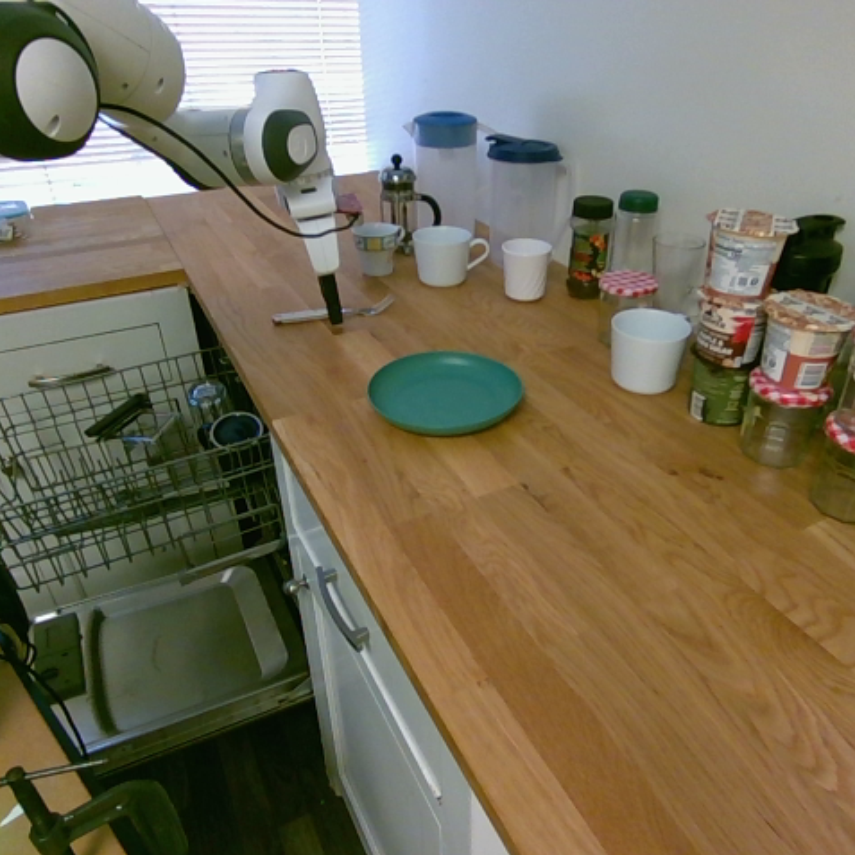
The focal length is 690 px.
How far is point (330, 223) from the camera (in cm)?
94.7
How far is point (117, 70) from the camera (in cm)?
60.9
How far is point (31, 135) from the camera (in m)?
0.49
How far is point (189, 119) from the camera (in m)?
0.87
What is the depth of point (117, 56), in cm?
60.0
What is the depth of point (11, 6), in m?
0.48
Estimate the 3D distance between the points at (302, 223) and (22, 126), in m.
0.47
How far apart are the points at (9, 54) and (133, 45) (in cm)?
16.5
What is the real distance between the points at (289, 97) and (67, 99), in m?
0.43
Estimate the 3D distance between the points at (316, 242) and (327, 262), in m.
0.03
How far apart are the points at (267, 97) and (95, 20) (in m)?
0.31
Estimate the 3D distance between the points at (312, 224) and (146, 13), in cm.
34.4
